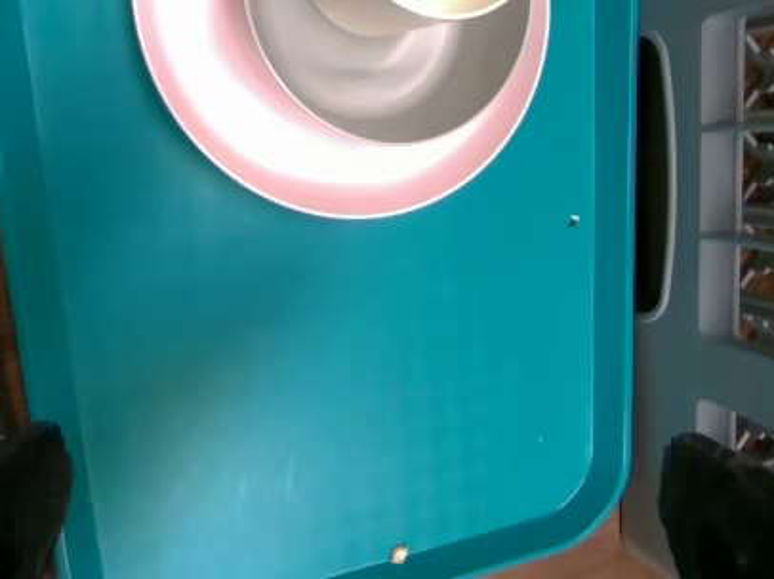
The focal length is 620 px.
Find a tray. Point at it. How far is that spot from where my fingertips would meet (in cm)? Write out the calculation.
Where the fingertips would meet: pixel (361, 456), depth ≈ 9.5 cm
Tray: pixel (330, 387), depth ≈ 30.7 cm
Ahead = object depth - fingertip depth = 30.7 - 9.5 = 21.2 cm
Right of the fingertips ≈ -1.7 cm
Down from the fingertips ≈ 4.1 cm
Straight-line distance = √(ahead² + right² + down²) = √(21.2² + (-1.7)² + 4.1²) = 21.7 cm
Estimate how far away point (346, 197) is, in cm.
28.1
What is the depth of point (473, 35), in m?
0.284
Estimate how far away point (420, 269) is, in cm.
31.3
